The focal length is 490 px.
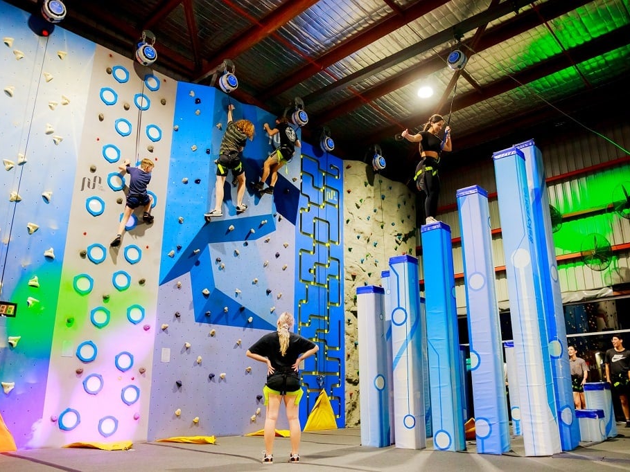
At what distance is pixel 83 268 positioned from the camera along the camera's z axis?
6.72m

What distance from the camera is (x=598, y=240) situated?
31.5 ft

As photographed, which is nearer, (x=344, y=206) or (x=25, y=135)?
(x=25, y=135)

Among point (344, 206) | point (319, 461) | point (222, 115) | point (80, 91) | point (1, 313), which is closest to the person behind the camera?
point (319, 461)

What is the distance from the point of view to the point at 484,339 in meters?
5.39

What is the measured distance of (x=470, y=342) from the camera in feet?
18.2

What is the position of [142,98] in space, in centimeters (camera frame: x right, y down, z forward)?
(-271, -216, 778)

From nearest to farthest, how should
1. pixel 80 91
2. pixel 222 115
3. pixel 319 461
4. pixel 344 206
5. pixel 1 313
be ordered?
pixel 319 461, pixel 1 313, pixel 80 91, pixel 222 115, pixel 344 206

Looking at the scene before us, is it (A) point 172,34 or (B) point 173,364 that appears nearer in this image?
(B) point 173,364

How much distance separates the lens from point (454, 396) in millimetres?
5483

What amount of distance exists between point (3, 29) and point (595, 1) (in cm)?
884

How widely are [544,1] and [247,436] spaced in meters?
8.49

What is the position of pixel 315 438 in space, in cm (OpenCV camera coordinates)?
(1, 304, 738)

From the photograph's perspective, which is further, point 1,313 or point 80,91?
point 80,91

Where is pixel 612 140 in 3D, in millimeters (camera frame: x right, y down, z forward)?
(6384, -2046, 10425)

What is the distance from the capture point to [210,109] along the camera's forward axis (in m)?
8.48

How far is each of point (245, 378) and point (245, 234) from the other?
2.42m

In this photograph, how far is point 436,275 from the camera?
5.88 metres

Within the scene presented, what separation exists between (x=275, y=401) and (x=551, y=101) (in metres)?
9.20

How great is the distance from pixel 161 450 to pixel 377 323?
119 inches

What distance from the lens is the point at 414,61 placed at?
9.47 m

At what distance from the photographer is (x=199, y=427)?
7.37 meters

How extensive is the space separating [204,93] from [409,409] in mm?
6077
